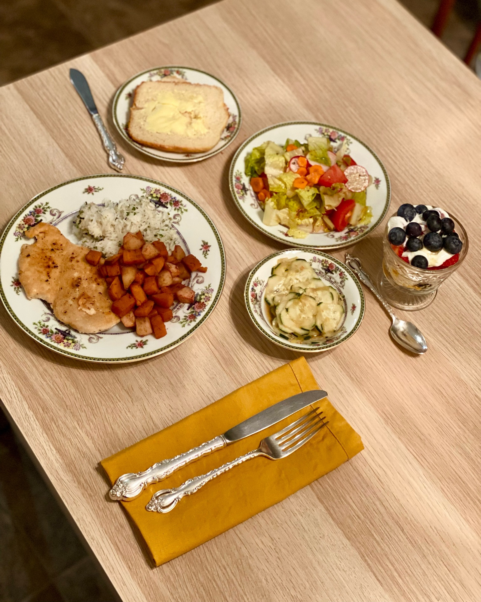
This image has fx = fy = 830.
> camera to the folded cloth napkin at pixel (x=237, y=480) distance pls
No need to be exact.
about 811 mm
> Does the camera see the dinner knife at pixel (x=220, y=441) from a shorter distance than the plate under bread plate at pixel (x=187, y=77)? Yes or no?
yes
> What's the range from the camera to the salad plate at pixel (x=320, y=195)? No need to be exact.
about 964 mm
